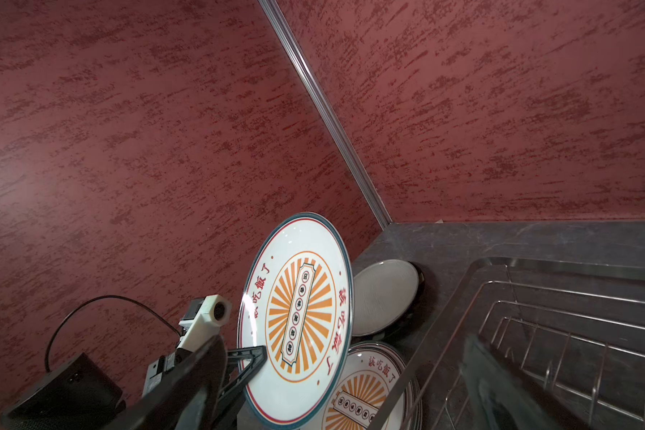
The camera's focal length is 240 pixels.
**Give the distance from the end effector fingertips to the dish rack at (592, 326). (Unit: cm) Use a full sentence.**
The distance separating the dish rack at (592, 326) from the fingertips is 38.0 centimetres.

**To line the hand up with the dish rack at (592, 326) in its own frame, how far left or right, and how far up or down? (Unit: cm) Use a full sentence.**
The sideways and vertical offset from the gripper's axis to the dish rack at (592, 326) is 31.1 centimetres to the right and 16.5 centimetres down.

